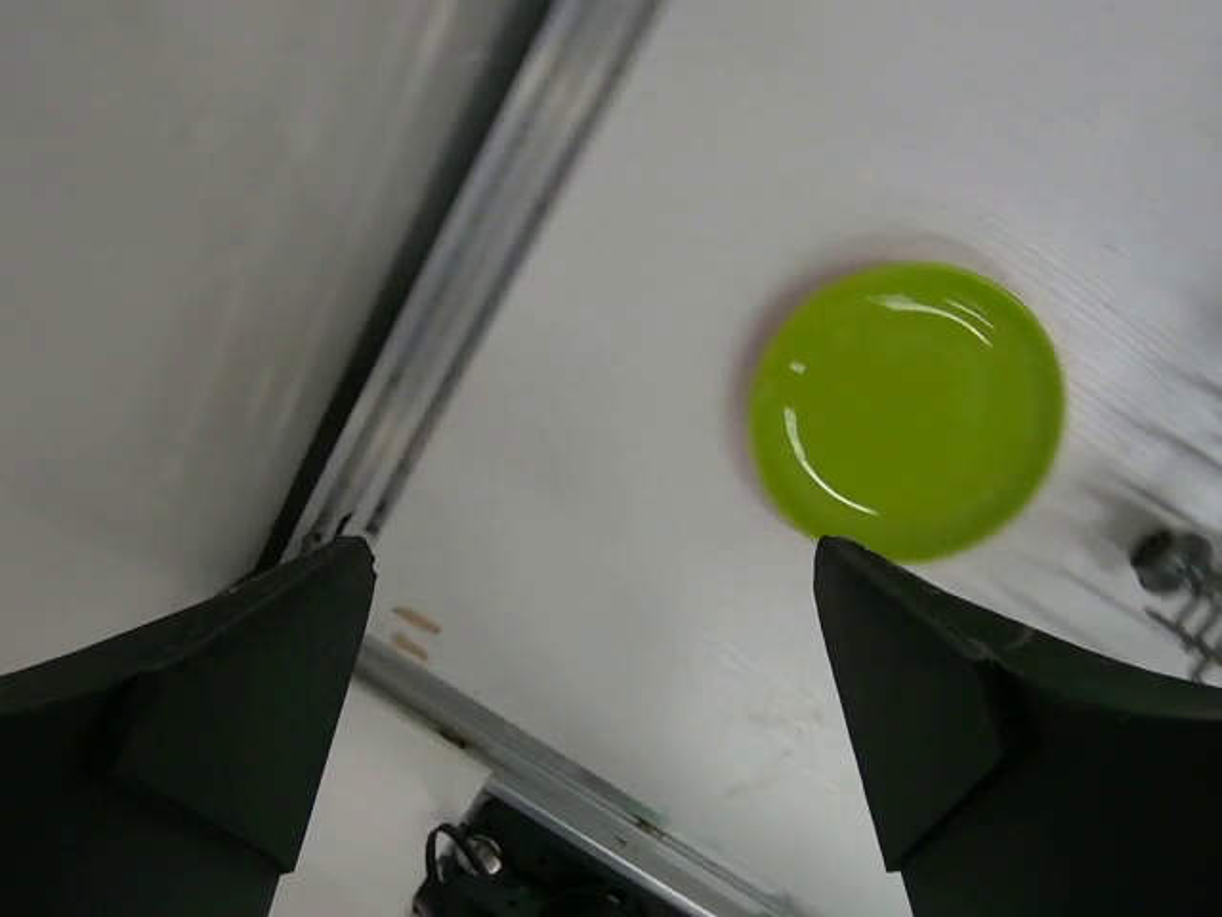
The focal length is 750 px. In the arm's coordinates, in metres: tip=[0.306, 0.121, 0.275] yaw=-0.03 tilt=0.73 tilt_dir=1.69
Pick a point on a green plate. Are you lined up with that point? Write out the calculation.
Green plate: at (907, 405)
Going straight down, the gripper lands at: (672, 417)
Offset right in the picture ≈ 0.121 m
Offset up in the picture ≈ 0.008 m
Picture right, in the arm's axes = (cos(yaw), sin(yaw)) = (cos(-0.03), sin(-0.03)) = (1.000, -0.030)
Picture up, in the arm's axes = (-sin(yaw), cos(yaw)) = (0.030, 1.000)
Move = offset right × picture right + offset up × picture up = 0.121 × (1.000, -0.030) + 0.008 × (0.030, 1.000) = (0.121, 0.004) m
Target = tip + move = (0.306, 0.121) + (0.121, 0.004) = (0.427, 0.125) m
Distance to move = √(0.121² + 0.004²) = 0.121 m
Lined up (within 0.02 m)? 0.121 ≥ 0.02, so no
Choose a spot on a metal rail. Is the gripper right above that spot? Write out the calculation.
Metal rail: at (480, 251)
Going straight down, the gripper lands at: (672, 417)
Offset right in the picture ≈ -0.107 m
Offset up in the picture ≈ 0.091 m
Picture right, in the arm's axes = (cos(yaw), sin(yaw)) = (cos(-0.03), sin(-0.03)) = (1.000, -0.030)
Picture up, in the arm's axes = (-sin(yaw), cos(yaw)) = (0.030, 1.000)
Move = offset right × picture right + offset up × picture up = -0.107 × (1.000, -0.030) + 0.091 × (0.030, 1.000) = (-0.104, 0.094) m
Target = tip + move = (0.306, 0.121) + (-0.104, 0.094) = (0.202, 0.215) m
Distance to move = √((-0.104)² + 0.094²) = 0.140 m
Lined up (within 0.02 m)? 0.140 ≥ 0.02, so no
